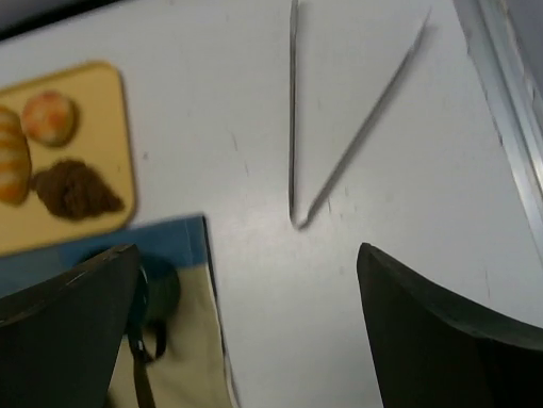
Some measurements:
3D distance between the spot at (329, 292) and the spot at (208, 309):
13 cm
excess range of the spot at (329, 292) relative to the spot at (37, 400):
35 cm
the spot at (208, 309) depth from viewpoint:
45 cm
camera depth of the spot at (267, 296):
45 cm
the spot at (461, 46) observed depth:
46 cm
